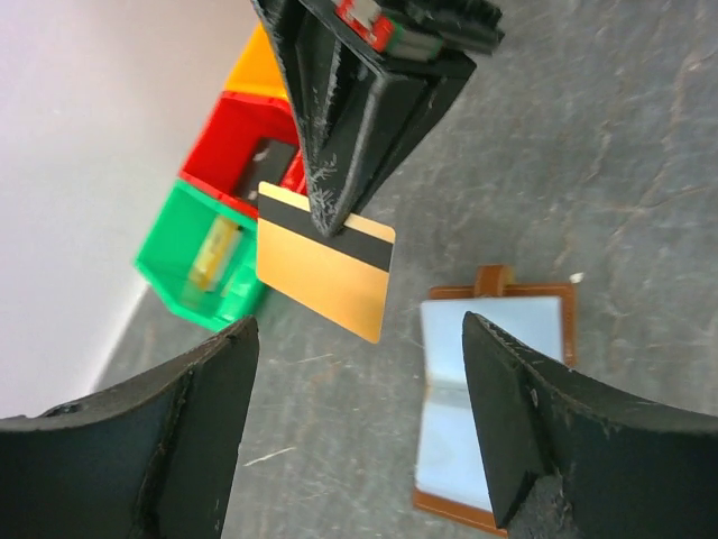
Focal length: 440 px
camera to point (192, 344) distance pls About 54.6 centimetres.
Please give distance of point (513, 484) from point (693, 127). About 28.3 centimetres.
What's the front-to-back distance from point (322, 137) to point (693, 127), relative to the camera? About 10.1 centimetres.
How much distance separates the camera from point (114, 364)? About 66.0 centimetres.
